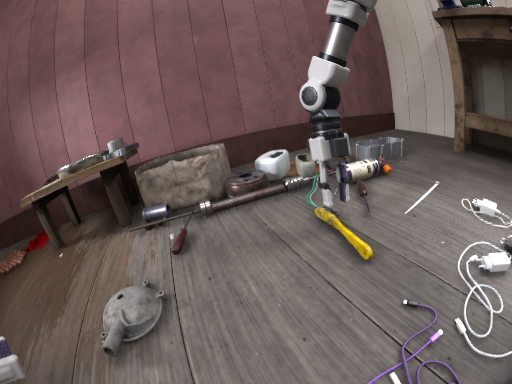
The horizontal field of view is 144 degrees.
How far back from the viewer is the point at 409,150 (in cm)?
92.2

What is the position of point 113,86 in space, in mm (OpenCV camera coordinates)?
(-714, -529, 746)

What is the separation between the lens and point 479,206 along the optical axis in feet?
1.046

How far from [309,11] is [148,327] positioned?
1768mm

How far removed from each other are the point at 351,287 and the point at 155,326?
0.332 m

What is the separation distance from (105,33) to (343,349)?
1.432m

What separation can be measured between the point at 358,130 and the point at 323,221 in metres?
1.298

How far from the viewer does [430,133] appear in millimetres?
1311

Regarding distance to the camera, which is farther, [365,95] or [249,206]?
[365,95]

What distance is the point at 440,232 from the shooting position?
320mm

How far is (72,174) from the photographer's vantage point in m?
0.459

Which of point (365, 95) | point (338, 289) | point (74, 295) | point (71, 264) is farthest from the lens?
point (365, 95)

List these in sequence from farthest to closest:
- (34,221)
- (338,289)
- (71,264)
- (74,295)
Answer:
1. (34,221)
2. (71,264)
3. (74,295)
4. (338,289)

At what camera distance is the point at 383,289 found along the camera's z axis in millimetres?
256

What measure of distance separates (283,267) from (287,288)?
2.11 inches

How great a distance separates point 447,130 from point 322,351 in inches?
77.37

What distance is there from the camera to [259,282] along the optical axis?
33.7cm

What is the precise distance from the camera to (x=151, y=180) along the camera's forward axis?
64.6cm

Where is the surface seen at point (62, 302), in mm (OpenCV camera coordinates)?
(-476, 272, 282)

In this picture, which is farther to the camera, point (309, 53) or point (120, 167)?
point (309, 53)

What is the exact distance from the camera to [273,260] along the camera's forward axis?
0.386 meters

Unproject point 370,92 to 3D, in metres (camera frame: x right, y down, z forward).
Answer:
(0.988, -0.859, 1.416)

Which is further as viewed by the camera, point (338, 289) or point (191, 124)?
point (191, 124)
